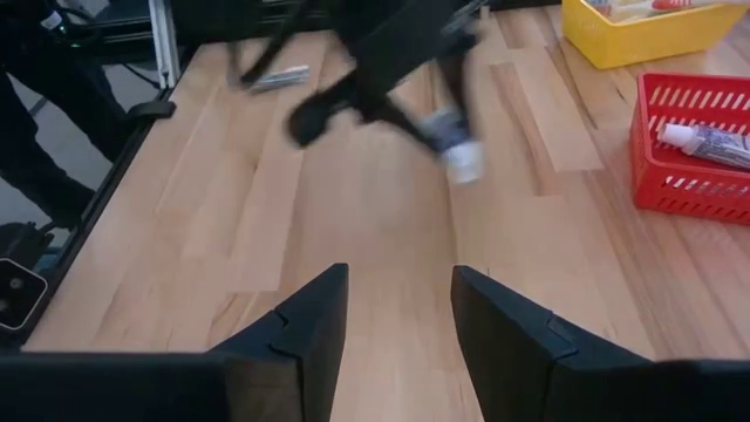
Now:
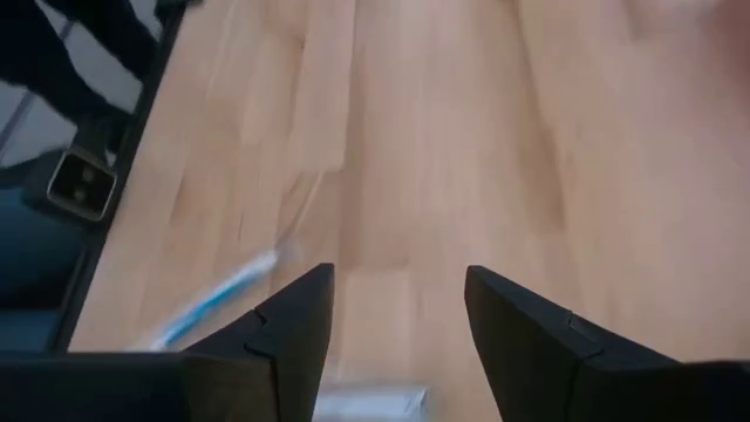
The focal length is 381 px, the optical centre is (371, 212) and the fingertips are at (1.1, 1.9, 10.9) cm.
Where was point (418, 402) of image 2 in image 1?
out of view
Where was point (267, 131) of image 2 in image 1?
[210, 248]
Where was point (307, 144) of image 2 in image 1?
[247, 264]
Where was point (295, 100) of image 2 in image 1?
[242, 218]
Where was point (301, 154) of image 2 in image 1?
[240, 274]
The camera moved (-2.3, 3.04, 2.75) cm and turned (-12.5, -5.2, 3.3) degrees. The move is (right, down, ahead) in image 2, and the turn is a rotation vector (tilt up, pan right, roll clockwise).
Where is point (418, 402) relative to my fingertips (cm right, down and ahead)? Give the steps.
Match in image 1: out of view, so can't triangulate
Estimated depth ≈ 19.5 cm
Right of the camera = (x - centre x) · depth / focal length = (418 - 371) · 19.5 / 381 = 2.4 cm
Down from the camera = (y - centre y) · depth / focal length = (402 - 212) · 19.5 / 381 = 9.7 cm
Offset = (right, down, depth) - fingertips = (2.4, 9.7, 19.5) - (1.1, 1.9, 10.9) = (1.3, 7.8, 8.6) cm
Is that point where the fingertips would close? no
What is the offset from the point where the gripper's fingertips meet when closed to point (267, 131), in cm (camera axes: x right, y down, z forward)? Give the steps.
Match in image 1: (210, 248)
Lens distortion: small
Without the rotation = (210, 248) rotated by (12.5, 5.2, -3.3) degrees = (249, 173)
Shift in y = 173 - 131 = 42 px
Pixels from centre = 173 - 212 = -39 px
Depth = (focal length · move down - pixels from centre · move ahead) / shift = (381 · 3.04 - (-39) · 2.75) / 42 = (1158.24 - (-107.25)) / 42 = 1265.49 / 42 = 30.1 cm
Right of the camera = (x - centre x) · depth / focal length = (267 - 371) · 30.1 / 381 = -8.2 cm
Down from the camera = (y - centre y) · depth / focal length = (131 - 212) · 30.1 / 381 = -6.4 cm
Offset = (right, down, depth) - fingertips = (-8.2, -6.4, 30.1) - (1.1, 1.9, 10.9) = (-9.3, -8.3, 19.2) cm
Is that point where the fingertips would close? no
